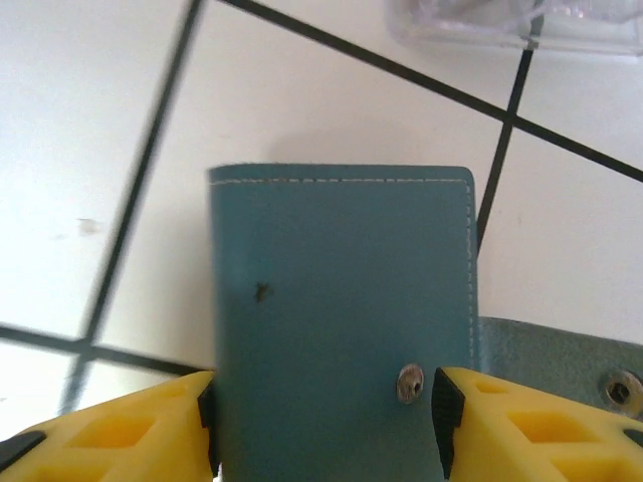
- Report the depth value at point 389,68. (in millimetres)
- 118 millimetres
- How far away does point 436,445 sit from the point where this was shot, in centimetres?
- 9.9 centimetres
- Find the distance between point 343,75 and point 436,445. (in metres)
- 0.103 metres
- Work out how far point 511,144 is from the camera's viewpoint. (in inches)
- 5.1 inches
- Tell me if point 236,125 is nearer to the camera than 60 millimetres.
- no
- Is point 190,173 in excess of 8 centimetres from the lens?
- yes
